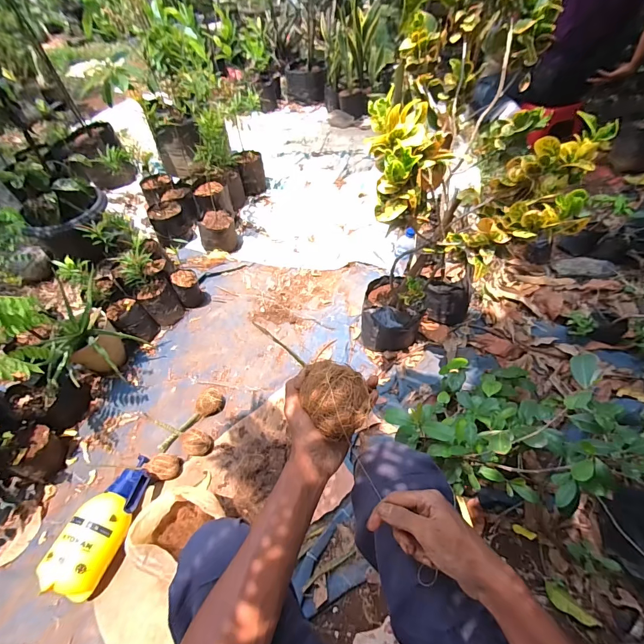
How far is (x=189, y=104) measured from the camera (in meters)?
1.40

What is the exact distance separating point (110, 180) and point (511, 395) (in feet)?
7.25

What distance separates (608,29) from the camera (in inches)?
60.72

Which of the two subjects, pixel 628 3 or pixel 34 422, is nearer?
pixel 34 422

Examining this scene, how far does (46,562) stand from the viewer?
0.79 meters

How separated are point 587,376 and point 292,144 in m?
2.12

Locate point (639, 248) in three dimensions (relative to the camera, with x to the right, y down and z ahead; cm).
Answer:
(117.4, -27.3, 131.6)

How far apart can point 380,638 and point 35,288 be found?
70.21 inches

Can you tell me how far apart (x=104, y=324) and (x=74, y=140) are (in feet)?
4.66

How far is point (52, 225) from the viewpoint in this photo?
4.553 feet

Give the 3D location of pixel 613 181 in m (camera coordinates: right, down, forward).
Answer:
(1.304, -0.631, 1.593)

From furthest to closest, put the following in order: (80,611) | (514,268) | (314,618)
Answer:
(514,268), (80,611), (314,618)

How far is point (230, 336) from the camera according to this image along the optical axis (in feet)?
4.22

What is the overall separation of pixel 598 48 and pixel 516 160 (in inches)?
59.53

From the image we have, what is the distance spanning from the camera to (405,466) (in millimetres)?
451

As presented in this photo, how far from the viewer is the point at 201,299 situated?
138.4cm

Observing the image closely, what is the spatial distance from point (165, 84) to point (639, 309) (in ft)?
6.92

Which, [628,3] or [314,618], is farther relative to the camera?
[628,3]

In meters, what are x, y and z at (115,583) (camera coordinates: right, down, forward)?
(-0.503, 0.637, 0.858)

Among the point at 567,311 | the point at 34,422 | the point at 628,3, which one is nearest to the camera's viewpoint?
the point at 34,422

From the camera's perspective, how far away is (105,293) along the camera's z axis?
4.070 feet

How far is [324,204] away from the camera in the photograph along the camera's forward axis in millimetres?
1758

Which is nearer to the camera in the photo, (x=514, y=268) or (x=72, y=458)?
(x=72, y=458)
